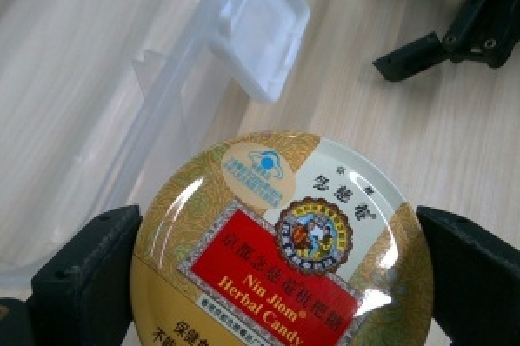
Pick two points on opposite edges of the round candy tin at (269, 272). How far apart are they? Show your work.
Actual size ≈ 6.5 cm
Endpoints: (133, 272), (430, 272)
Apparent size = 430 − 133 = 297 px
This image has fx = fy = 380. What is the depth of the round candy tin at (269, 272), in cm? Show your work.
Distance from the camera = focal length × actual size ÷ apparent size = 380 × 6.5 ÷ 297 = 8.3 cm
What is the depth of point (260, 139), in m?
0.086
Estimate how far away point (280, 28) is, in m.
0.201
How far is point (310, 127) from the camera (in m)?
0.254
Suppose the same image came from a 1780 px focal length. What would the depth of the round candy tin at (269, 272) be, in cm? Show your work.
Distance from the camera = focal length × actual size ÷ apparent size = 1780 × 6.5 ÷ 297 = 39.0 cm
